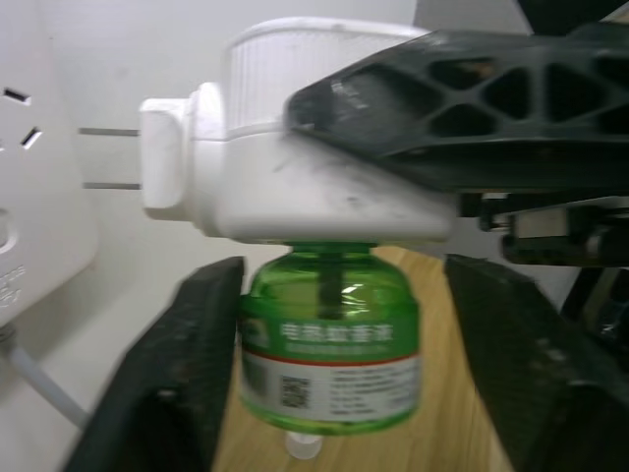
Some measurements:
> Which one is more in the foreground, the surface at (36,218) or the surface at (412,360)?
The surface at (412,360)
> is the camera less than 17 centimeters away from the surface at (329,284)
Reply YES or NO.
YES
> How far from the camera would you say the glossy translucent green liquid bottle at (331,346) is (centimetres)?
7.8 centimeters
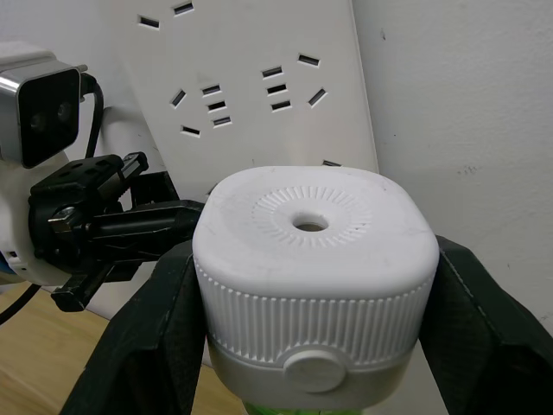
> Which one is more in the foreground, the surface at (323,135) or the heater at (313,260)?
The heater at (313,260)
> is the camera less than 20 centimeters away from the surface at (267,210)
Reply YES or NO.
YES
> How far from the camera would you say the surface at (392,292) is (centimetres)?
6.5 centimeters
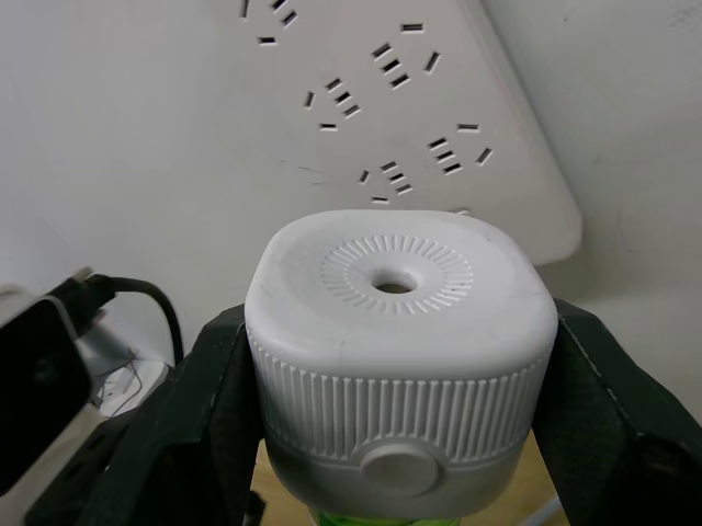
> Which one is more in the foreground, the mosquito repellent heater at (397,363) or the surface at (630,243)?
The mosquito repellent heater at (397,363)
> is the camera less than 8 centimeters away from the surface at (538,23)
Reply YES or NO.
NO
> How far from the camera would you say the surface at (386,192) is (centimetres)?
19.5 centimeters
